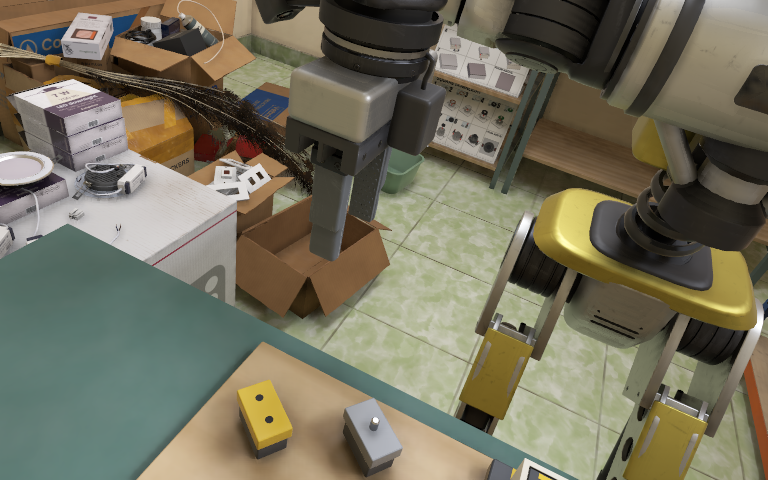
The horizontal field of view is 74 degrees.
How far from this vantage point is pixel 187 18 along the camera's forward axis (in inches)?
77.27

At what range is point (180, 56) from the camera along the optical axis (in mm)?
1816

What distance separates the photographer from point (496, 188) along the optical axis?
244.1cm

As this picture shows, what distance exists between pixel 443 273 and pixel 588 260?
3.970ft

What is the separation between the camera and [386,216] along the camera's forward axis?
6.806 ft

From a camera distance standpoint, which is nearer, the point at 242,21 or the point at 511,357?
the point at 511,357

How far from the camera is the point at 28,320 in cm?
42.3

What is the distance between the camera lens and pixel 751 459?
1.455 metres

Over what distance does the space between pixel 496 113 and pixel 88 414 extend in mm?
2251

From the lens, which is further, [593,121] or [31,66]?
[593,121]

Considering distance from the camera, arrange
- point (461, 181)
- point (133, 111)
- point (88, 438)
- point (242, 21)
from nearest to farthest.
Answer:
point (88, 438)
point (133, 111)
point (461, 181)
point (242, 21)

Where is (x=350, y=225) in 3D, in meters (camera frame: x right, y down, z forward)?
(-0.116, -0.050, 1.761)

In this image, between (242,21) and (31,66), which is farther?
(242,21)

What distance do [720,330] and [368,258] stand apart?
3.589 feet

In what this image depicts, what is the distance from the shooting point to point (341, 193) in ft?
1.026

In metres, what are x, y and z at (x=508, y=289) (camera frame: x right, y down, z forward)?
(0.455, 0.181, 1.852)

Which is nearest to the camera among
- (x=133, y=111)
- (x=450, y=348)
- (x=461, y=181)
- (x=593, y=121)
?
(x=450, y=348)

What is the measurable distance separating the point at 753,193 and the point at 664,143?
90 mm

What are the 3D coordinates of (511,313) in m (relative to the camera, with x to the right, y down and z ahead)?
(0.441, 0.254, 1.752)

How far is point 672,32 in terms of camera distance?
39.8cm

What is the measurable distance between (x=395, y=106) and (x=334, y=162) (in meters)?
0.048

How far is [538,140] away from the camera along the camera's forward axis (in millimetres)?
2441

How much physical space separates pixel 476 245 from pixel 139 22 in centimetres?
168.0
